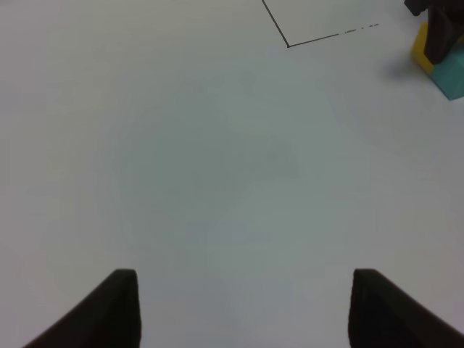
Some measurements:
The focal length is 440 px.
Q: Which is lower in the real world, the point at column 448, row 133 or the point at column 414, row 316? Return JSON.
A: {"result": "point at column 448, row 133"}
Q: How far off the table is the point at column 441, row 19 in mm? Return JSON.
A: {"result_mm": 73}
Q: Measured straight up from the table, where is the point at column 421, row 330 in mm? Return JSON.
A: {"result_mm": 258}
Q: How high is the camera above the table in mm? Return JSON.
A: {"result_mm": 351}
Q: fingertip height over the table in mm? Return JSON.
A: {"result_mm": 231}
